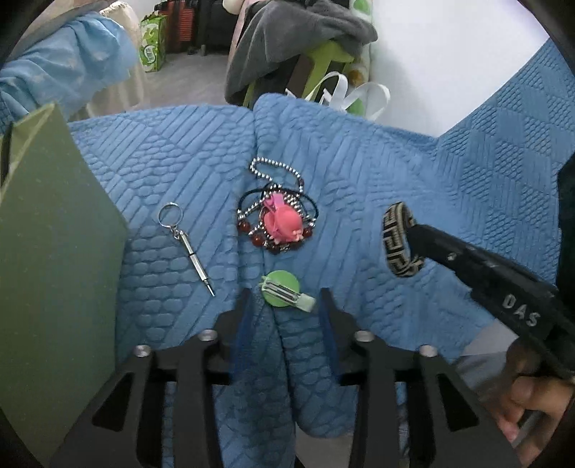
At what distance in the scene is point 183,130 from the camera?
0.591ft

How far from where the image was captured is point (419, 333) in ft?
0.543

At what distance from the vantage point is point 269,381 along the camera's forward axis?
117 mm

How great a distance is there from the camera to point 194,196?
6.16 inches

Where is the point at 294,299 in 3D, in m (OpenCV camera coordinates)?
(0.006, 0.039, 0.136)

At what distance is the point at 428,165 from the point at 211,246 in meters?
0.356

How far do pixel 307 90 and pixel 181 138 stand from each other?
1.737 ft

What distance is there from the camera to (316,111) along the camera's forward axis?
0.796 ft

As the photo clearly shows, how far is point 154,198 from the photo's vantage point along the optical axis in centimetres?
14.7

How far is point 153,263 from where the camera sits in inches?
5.09

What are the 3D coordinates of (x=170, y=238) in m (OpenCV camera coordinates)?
(-0.079, 0.000, 0.140)

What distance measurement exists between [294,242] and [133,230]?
0.120 m

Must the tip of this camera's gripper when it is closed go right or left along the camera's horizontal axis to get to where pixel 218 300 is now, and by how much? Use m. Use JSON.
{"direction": "left", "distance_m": 0.041}

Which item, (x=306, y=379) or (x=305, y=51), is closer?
(x=306, y=379)

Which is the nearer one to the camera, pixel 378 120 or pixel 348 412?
pixel 348 412

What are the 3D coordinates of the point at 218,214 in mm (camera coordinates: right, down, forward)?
(-48, -17, 155)

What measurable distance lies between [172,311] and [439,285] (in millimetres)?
254

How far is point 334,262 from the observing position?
164mm

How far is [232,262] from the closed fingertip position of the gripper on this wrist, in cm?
3.7

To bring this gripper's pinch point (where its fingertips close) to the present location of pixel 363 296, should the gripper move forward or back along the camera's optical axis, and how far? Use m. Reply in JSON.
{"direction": "forward", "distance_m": 0.032}

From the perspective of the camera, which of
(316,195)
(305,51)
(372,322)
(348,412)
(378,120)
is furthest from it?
(378,120)

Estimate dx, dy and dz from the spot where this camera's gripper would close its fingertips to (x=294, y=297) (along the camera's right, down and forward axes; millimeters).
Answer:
(6, 3, 6)

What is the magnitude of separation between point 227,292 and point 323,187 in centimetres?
12.2

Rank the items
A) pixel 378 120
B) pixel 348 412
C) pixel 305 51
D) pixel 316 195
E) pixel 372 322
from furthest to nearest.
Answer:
pixel 378 120, pixel 305 51, pixel 316 195, pixel 372 322, pixel 348 412

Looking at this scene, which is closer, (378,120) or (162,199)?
(162,199)

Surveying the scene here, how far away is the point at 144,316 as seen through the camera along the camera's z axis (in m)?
0.115

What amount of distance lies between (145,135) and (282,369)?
9.13 inches
